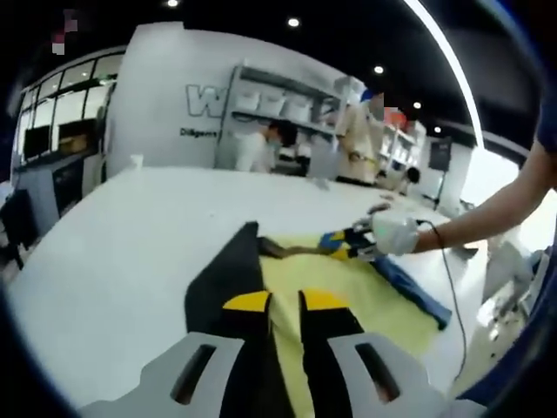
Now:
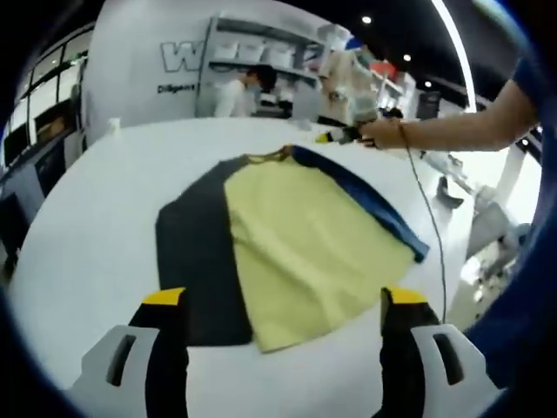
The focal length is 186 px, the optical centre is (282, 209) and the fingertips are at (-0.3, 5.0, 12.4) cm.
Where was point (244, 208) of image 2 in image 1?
[280, 291]
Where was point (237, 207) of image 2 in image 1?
[273, 290]
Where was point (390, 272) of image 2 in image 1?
[413, 341]
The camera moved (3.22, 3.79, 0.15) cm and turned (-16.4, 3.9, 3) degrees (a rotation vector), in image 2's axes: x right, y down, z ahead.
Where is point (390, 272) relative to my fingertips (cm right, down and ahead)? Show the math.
Match in image 1: (413, 341)
Lens distortion: too large to triangulate
Estimated depth ≈ 24.5 cm
Right of the camera ≈ 16.9 cm
Down from the camera ≈ 9.9 cm
Offset = (right, down, depth) - fingertips = (16.9, 9.9, 24.5) - (-0.3, 5.0, 12.4) = (17.2, 4.9, 12.1) cm
If I closed now, would that point be between the fingertips? no
